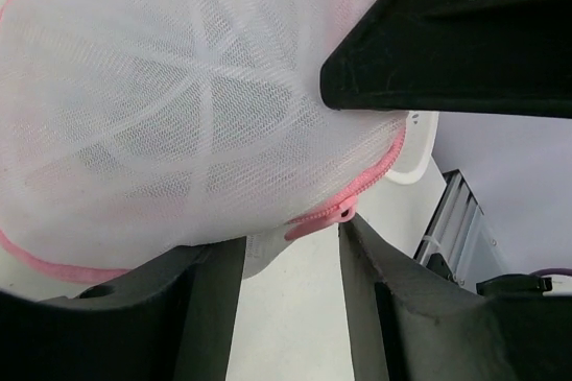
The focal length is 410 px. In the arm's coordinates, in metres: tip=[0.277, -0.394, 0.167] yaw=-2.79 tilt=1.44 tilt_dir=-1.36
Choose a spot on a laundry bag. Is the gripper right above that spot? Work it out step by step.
Laundry bag: at (155, 119)
Spot straight below the gripper: (291, 215)
Offset right in the picture ≈ -0.057 m
Offset up in the picture ≈ 0.012 m
Picture right, in the arm's axes = (cos(yaw), sin(yaw)) = (cos(-2.79), sin(-2.79)) = (-0.939, -0.344)
Picture up, in the arm's axes = (-sin(yaw), cos(yaw)) = (0.344, -0.939)
Move = offset right × picture right + offset up × picture up = -0.057 × (-0.939, -0.344) + 0.012 × (0.344, -0.939) = (0.058, 0.008) m
New position = tip + move = (0.277, -0.394) + (0.058, 0.008) = (0.335, -0.386) m
Distance to move = √(0.058² + 0.008²) = 0.059 m
Lined up (within 0.02 m)? 0.059 ≥ 0.02, so no
